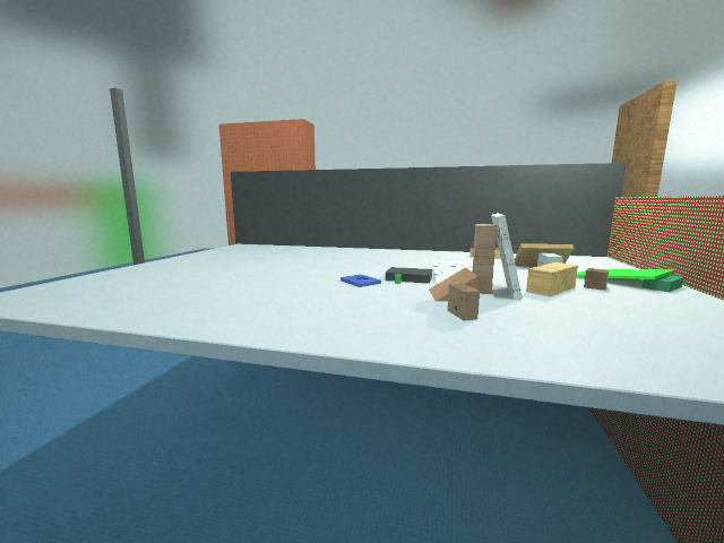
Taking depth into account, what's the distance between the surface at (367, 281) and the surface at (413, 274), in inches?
5in

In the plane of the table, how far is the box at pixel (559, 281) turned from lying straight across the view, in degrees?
38°

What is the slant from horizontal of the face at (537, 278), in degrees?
90°

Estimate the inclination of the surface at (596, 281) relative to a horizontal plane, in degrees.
90°

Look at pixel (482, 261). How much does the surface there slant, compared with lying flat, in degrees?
90°

